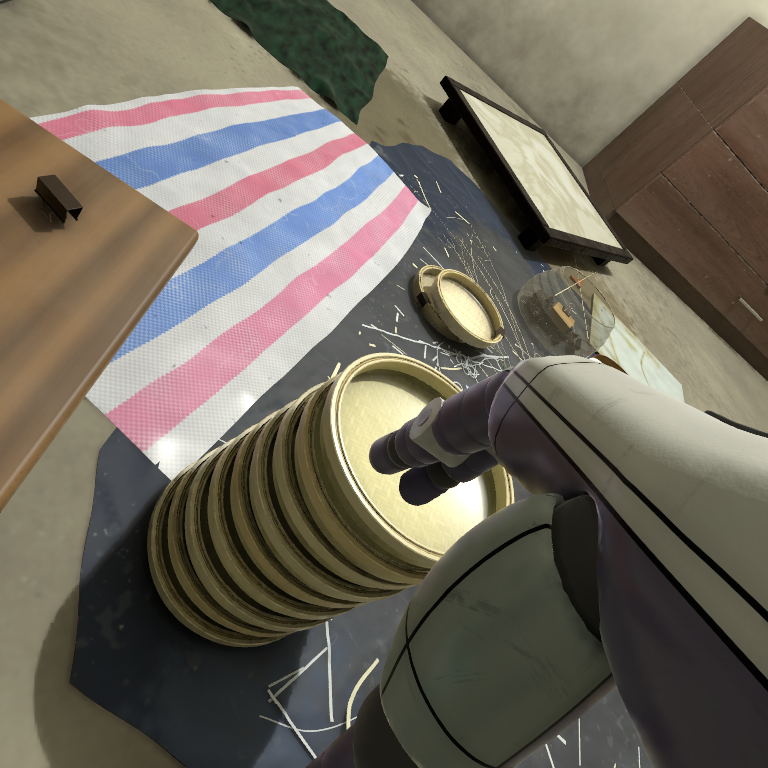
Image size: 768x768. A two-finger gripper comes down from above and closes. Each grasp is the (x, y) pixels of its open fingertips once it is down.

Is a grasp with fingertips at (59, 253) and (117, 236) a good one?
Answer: No

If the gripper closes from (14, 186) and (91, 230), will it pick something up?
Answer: Yes

